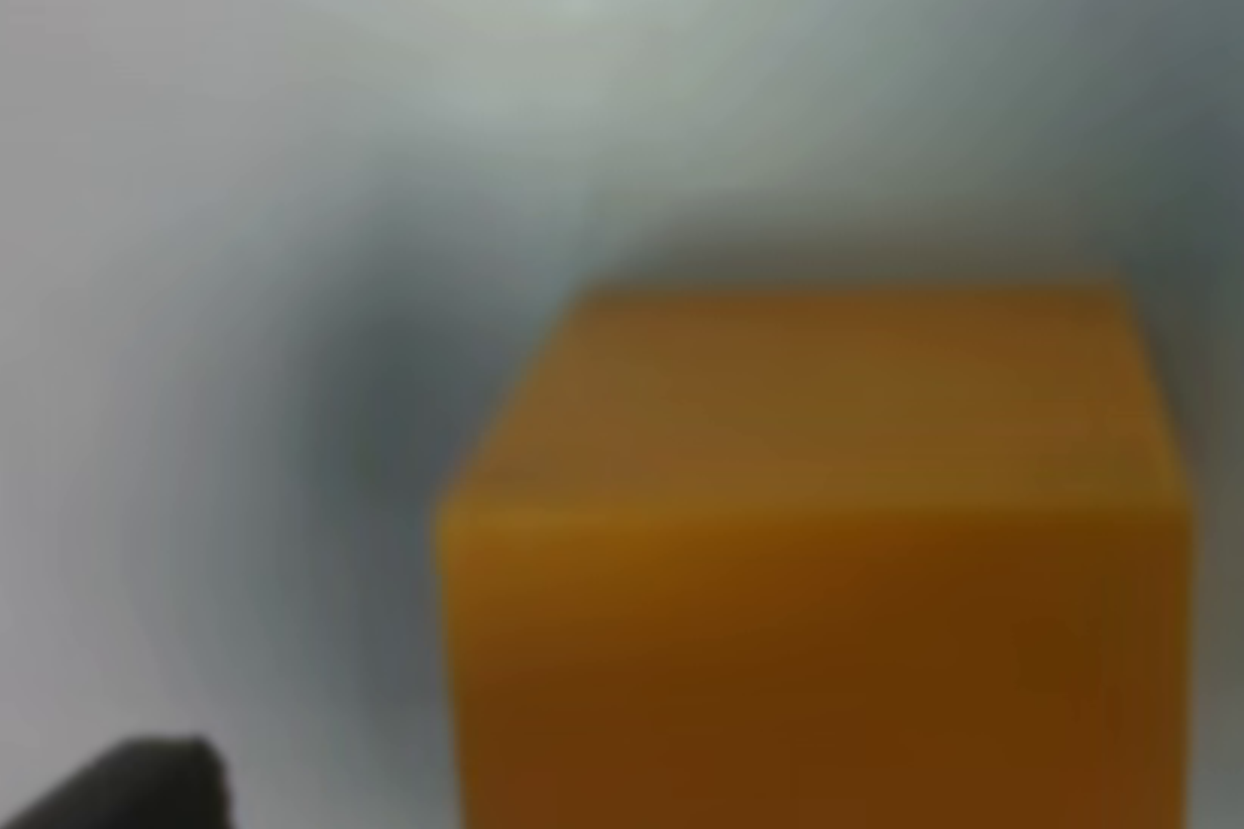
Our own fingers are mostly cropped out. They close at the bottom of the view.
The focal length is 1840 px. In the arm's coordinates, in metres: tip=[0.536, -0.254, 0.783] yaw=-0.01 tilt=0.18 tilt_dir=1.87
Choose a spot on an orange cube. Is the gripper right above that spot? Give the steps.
Orange cube: pixel (821, 609)
Spot straight below the gripper: (910, 794)
Offset right in the picture ≈ -0.005 m
Offset up in the picture ≈ 0.015 m
Picture right, in the arm's axes = (cos(yaw), sin(yaw)) = (cos(-0.01), sin(-0.01)) = (1.000, -0.010)
Picture up, in the arm's axes = (-sin(yaw), cos(yaw)) = (0.010, 1.000)
Move = offset right * picture right + offset up * picture up = -0.005 * (1.000, -0.010) + 0.015 * (0.010, 1.000) = (-0.005, 0.015) m
New position = tip + move = (0.536, -0.254) + (-0.005, 0.015) = (0.531, -0.239) m
Length of the move = sqrt((-0.005)^2 + 0.015^2) = 0.016 m
Lined up (within 0.02 m)? 0.016 < 0.02, so yes
